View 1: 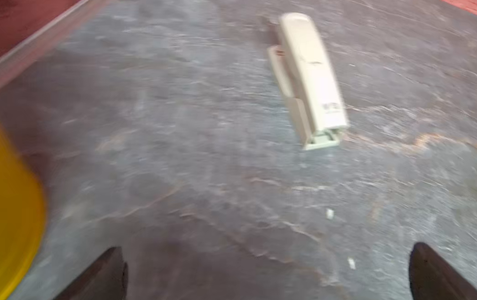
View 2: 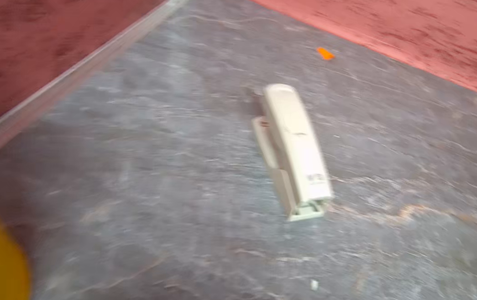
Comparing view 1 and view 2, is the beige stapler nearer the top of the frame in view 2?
No.
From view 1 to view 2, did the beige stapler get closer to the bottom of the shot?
Yes.
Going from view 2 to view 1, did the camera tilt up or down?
Down.
